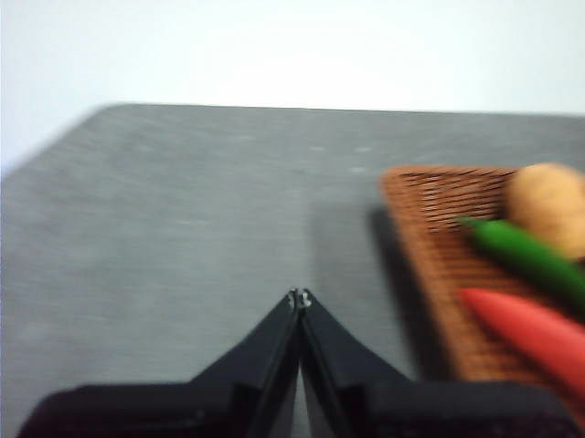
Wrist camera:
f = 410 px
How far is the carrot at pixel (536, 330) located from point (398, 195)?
It's about 5.3 inches.
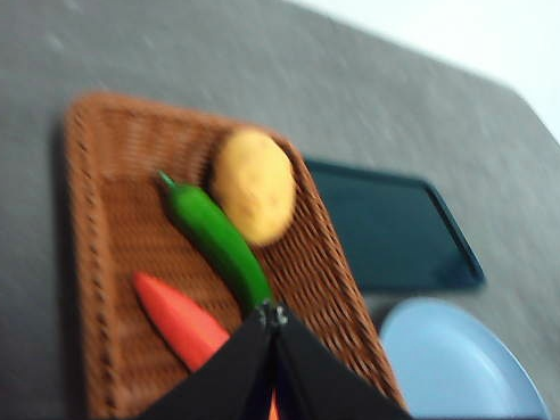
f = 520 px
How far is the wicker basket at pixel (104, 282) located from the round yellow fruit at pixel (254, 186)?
It's about 5.6 inches.
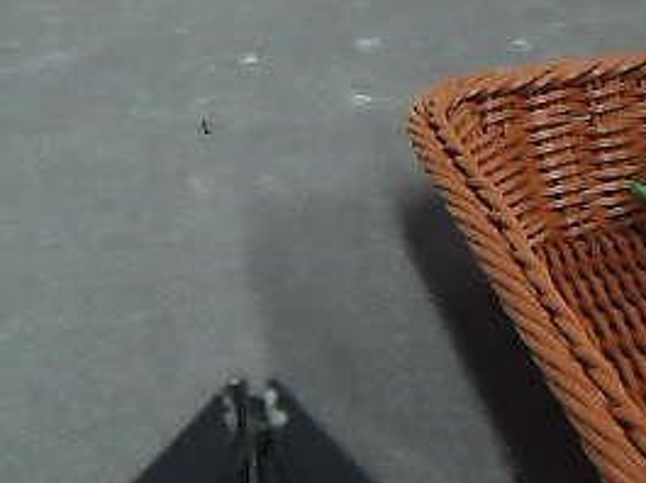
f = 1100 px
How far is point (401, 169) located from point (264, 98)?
It's about 4.1 inches.
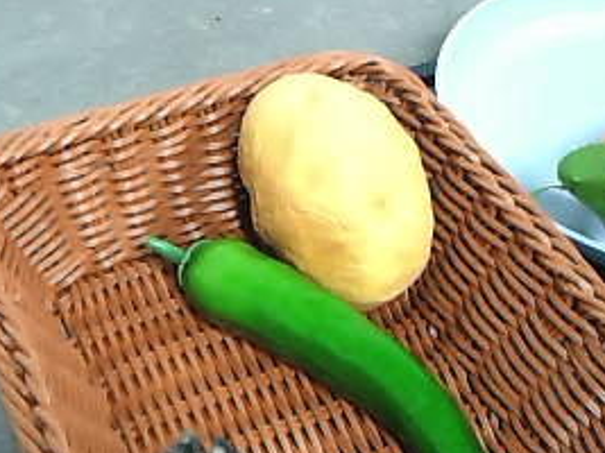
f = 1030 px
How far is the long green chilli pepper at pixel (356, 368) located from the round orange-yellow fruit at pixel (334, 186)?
It's about 2.5 inches.
